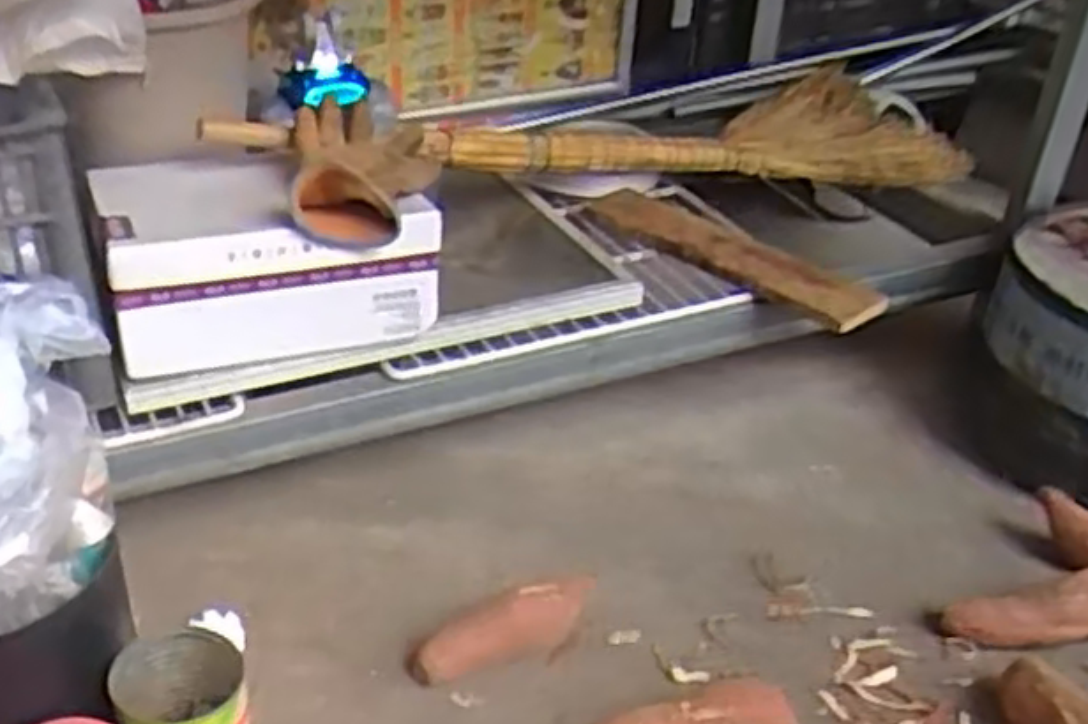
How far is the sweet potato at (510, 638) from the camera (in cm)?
104.4
